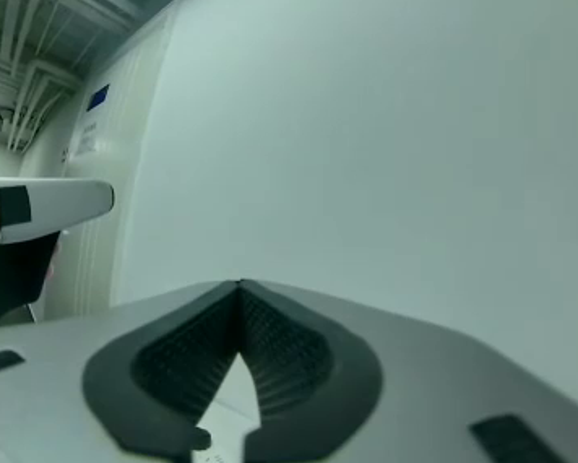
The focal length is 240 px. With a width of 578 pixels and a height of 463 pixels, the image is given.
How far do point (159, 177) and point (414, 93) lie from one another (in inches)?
22.66

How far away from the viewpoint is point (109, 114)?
72.9 cm

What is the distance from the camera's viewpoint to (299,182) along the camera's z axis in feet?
1.291

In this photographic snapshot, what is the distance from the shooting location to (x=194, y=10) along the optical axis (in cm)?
61.0

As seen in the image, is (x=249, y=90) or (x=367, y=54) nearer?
(x=367, y=54)

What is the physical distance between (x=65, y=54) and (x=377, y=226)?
1694 millimetres

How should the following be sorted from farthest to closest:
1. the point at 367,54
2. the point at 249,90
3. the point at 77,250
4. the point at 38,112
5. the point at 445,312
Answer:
the point at 38,112 > the point at 77,250 > the point at 249,90 > the point at 367,54 > the point at 445,312

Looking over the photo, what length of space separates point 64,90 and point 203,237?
155.7cm

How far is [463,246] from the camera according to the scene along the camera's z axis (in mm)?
291

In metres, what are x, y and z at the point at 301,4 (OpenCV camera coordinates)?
(0.055, -0.530, 0.428)

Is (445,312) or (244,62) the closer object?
(445,312)

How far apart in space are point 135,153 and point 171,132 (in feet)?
0.522

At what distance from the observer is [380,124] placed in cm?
34.5

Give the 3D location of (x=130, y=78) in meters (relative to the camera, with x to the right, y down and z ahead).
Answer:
(-0.620, -0.580, 0.704)

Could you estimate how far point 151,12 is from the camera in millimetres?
736

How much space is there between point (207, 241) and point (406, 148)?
0.375 m

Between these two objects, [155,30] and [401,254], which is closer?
[401,254]

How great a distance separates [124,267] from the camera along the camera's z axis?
559mm

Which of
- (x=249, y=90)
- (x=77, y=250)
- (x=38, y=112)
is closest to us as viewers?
(x=249, y=90)

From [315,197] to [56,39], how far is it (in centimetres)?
156.2

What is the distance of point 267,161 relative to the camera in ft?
1.388

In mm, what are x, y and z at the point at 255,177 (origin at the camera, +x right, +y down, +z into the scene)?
(-59, -95, 430)

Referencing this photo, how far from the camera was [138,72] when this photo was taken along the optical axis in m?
0.686
